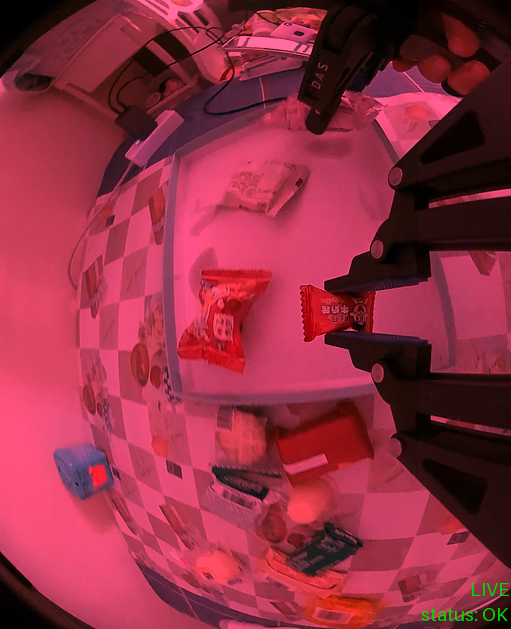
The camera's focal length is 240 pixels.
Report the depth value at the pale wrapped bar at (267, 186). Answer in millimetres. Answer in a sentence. In this image, the depth of the pale wrapped bar at (267, 186) is roughly 194 mm.
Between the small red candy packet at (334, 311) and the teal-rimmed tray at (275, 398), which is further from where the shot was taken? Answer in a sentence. Of the pair the teal-rimmed tray at (275, 398) and the small red candy packet at (334, 311), the one farther out is the teal-rimmed tray.
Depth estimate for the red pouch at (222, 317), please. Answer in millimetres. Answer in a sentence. The distance from the camera to the red pouch at (222, 317) is 170 mm.
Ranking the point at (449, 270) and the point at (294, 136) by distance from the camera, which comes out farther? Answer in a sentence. From the camera's viewpoint, the farther of the point at (449, 270) and the point at (294, 136) is the point at (294, 136).
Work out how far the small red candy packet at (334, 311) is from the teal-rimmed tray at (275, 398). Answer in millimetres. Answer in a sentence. Measured in 3D, the distance from the small red candy packet at (334, 311) to the teal-rimmed tray at (275, 398) is 87 mm.
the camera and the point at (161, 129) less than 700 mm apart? Yes.
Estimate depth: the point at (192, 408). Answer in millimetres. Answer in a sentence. The point at (192, 408) is at a depth of 228 mm.
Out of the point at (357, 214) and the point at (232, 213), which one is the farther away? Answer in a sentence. Of the point at (357, 214) and the point at (232, 213), the camera is farther from the point at (232, 213).
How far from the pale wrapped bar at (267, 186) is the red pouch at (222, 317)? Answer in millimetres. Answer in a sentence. As the crow flies, the red pouch at (222, 317) to the pale wrapped bar at (267, 186) is 124 mm.
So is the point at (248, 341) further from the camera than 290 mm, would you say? No.
